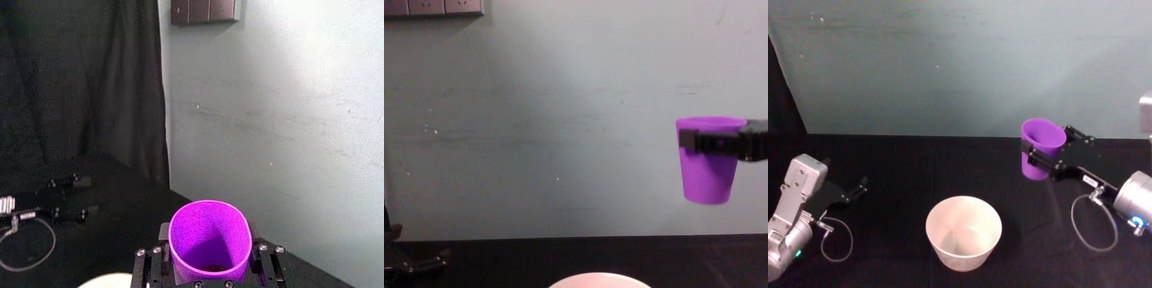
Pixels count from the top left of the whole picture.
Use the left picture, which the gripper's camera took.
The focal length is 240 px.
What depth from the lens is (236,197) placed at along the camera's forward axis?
900mm

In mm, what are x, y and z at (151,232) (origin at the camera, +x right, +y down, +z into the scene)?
(-88, 194, 519)

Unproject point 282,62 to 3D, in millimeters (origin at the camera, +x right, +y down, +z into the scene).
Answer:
(259, -232, 667)

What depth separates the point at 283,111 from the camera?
700mm

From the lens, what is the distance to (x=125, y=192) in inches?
26.05

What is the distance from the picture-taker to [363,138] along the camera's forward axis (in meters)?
0.585

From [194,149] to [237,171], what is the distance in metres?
0.210

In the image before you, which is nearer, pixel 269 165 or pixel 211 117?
pixel 269 165

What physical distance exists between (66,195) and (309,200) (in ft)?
2.329

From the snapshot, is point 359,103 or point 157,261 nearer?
point 157,261

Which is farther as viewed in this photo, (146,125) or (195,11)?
(146,125)

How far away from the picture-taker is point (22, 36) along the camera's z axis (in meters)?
0.701

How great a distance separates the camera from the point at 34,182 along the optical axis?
2.355 ft

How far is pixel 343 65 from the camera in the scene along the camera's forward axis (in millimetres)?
576

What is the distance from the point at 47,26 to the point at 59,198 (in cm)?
59.4

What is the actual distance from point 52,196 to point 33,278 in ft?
0.502

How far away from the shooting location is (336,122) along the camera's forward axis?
0.615 meters
